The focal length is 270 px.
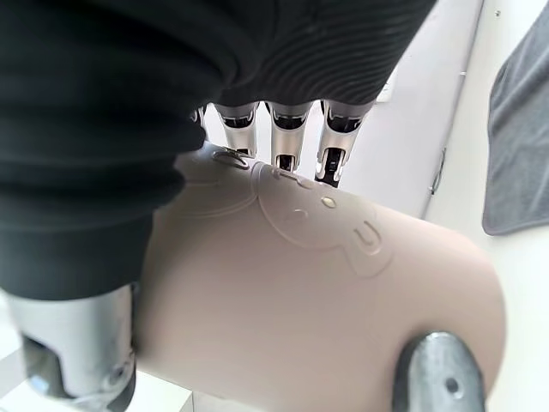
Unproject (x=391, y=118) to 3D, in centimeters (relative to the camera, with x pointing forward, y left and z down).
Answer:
(64.6, -31.2, -23.8)

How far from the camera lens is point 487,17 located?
51.9cm

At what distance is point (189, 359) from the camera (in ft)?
0.253

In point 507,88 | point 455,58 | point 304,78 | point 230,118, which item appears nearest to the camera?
point 304,78

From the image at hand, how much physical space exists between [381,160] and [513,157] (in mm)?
343

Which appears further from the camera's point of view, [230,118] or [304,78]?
[230,118]

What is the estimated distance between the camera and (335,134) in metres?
0.123

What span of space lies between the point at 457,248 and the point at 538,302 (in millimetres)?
274

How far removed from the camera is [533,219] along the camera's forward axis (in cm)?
28.6

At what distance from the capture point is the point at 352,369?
0.245ft

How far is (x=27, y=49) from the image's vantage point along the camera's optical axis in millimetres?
34

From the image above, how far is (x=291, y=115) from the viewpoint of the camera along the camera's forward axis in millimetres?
113

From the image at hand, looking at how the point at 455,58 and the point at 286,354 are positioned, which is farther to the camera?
the point at 455,58

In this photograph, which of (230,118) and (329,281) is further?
(230,118)

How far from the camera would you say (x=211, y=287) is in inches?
3.02

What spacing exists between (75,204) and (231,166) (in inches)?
2.13

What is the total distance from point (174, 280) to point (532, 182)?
401 millimetres

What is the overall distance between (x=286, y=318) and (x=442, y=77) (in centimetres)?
72.8

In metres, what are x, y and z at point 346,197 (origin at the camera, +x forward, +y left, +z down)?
(0.096, -0.031, -0.007)

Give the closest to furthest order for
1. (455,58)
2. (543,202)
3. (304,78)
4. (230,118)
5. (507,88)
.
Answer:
(304,78) → (230,118) → (543,202) → (507,88) → (455,58)

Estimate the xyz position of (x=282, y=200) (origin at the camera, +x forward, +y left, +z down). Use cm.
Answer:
(8.4, -0.7, -0.6)

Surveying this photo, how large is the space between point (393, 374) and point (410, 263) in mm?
33

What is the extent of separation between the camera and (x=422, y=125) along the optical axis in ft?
2.068
